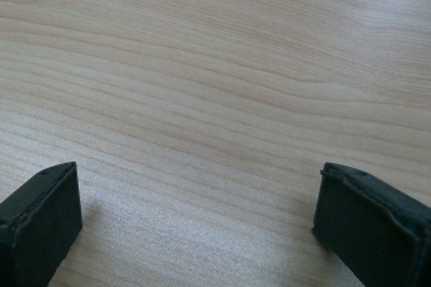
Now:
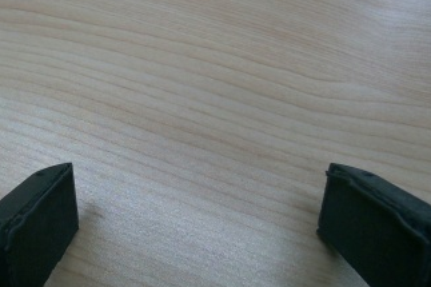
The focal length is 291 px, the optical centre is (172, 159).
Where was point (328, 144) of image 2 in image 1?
[311, 145]
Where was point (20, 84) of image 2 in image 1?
[2, 92]
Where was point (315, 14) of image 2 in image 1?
[297, 15]
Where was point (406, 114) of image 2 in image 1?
[387, 113]
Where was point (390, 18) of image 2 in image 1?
[370, 18]
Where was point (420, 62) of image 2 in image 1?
[400, 61]
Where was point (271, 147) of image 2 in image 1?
[254, 149]
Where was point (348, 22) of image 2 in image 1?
[330, 22]
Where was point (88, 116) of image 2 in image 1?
[71, 123]
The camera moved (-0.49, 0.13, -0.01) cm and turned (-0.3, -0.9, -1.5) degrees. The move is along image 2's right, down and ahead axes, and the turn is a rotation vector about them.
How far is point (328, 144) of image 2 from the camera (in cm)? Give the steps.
Match in image 1: (311, 145)
Lens distortion: small
With the camera's turn undone = (311, 145) rotated by (0.3, 0.9, 1.5) degrees = (317, 147)
Parallax in x = 317 − 328 = -11 px
Pixels from centre = 317 − 172 = 145 px
Depth = (focal length × move right − pixels from centre × move ahead) / parallax = (291 × (-0.49) − 145 × (-0.01)) / (-11) = (-142.59 − (-1.45)) / (-11) = -141.14 / (-11) = 12.8 cm
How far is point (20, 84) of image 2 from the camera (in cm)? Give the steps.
Match in image 1: (2, 92)
Lens distortion: small
With the camera's turn undone = (2, 92) rotated by (0.3, 0.9, 1.5) degrees = (10, 87)
Parallax in x = 10 − 20 = -10 px
Pixels from centre = 10 − 172 = -162 px
Depth = (focal length × move right − pixels from centre × move ahead) / parallax = (291 × (-0.49) − (-162) × (-0.01)) / (-10) = (-142.59 − 1.62) / (-10) = -144.21 / (-10) = 14.4 cm
